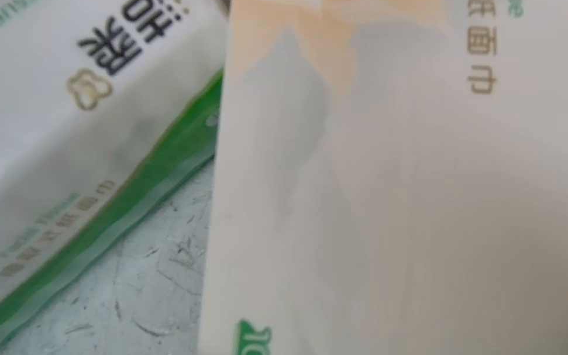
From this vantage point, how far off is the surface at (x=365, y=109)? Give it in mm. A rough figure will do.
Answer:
about 81mm
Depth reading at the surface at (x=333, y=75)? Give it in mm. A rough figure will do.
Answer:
about 85mm
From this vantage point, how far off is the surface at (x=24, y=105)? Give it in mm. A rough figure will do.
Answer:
about 110mm
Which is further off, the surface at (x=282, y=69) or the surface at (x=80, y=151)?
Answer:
the surface at (x=80, y=151)
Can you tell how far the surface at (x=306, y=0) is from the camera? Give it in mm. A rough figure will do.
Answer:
about 90mm
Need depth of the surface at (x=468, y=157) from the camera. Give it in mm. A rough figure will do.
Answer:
about 73mm
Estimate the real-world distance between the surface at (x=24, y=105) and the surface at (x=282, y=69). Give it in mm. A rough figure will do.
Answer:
about 61mm
